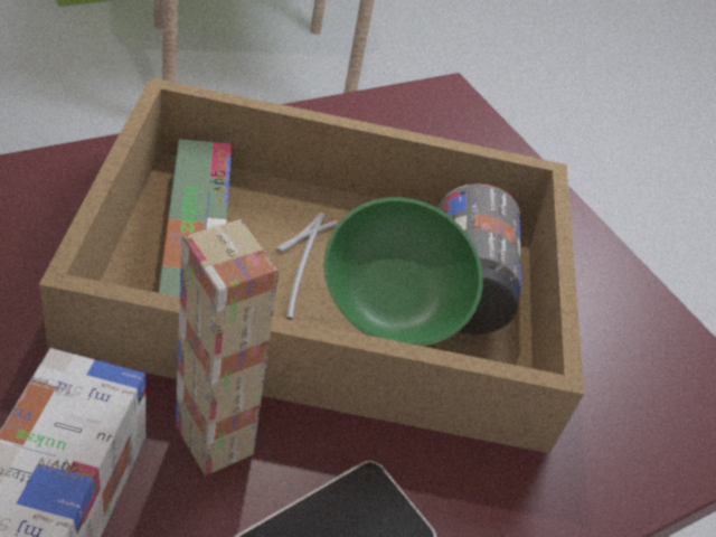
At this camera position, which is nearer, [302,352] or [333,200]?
[302,352]

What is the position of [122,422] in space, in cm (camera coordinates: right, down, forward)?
(-14.4, 9.4, 53.8)

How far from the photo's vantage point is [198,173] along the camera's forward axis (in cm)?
75.5

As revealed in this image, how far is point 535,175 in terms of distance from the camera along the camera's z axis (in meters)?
0.789

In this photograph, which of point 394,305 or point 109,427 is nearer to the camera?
point 109,427

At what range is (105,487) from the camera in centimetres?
53.8

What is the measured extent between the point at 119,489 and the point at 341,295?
0.676 feet

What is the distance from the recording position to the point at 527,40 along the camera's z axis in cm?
234.4

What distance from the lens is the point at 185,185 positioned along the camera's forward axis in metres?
0.743

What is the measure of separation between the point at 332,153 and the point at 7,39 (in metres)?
1.452

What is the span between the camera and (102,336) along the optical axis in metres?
0.628

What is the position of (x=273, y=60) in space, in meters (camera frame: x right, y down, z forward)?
(-0.199, -0.490, 2.082)

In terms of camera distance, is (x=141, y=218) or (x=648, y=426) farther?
(x=141, y=218)

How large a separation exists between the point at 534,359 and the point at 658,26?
2095 millimetres

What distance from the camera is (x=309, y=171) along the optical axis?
0.818 meters

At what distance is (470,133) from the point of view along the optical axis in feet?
3.056

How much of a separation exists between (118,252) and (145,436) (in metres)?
0.180
